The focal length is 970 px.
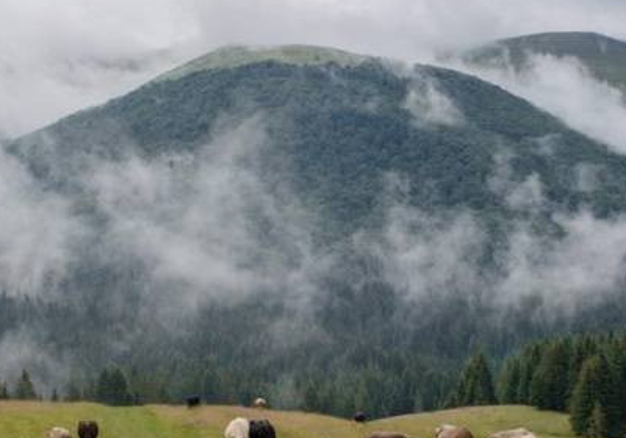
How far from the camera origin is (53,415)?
240 ft

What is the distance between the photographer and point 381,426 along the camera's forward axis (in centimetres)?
7152

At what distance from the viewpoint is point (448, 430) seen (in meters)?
48.5

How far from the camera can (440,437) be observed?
4858cm

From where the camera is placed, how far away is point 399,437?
3820cm

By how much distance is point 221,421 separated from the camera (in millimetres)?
70115

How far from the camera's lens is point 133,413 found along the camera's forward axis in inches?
3106

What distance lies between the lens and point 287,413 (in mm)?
78087
